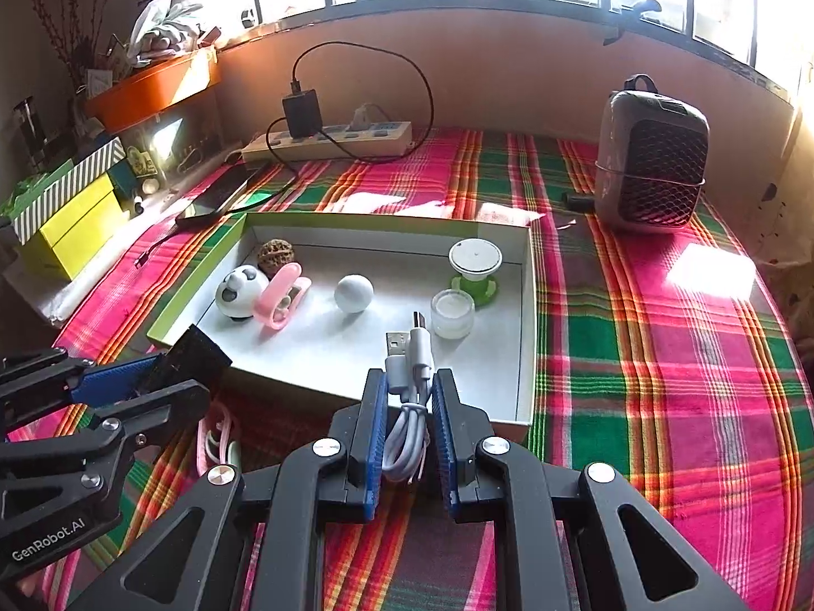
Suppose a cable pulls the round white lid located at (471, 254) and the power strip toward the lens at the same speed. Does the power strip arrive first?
no
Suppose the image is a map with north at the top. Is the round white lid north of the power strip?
no
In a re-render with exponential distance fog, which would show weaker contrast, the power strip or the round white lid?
the power strip
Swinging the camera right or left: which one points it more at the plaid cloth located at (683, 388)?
right
